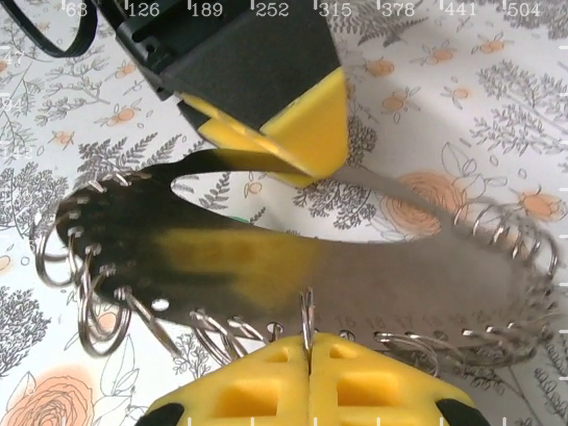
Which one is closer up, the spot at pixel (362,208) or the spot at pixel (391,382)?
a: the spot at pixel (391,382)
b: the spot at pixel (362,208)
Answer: a: the spot at pixel (391,382)
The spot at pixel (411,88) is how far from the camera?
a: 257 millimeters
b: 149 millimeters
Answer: a: 257 millimeters
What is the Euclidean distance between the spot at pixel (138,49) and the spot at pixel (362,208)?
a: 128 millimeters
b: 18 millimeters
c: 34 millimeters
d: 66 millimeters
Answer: a: 128 millimeters
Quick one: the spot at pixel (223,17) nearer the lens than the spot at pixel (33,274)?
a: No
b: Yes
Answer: b: Yes
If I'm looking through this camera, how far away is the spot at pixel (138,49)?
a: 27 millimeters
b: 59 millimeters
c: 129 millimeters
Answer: c: 129 millimeters
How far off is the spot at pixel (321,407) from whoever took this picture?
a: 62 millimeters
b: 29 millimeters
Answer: a: 62 millimeters
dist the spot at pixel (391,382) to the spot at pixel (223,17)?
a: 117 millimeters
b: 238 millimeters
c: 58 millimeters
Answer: a: 117 millimeters
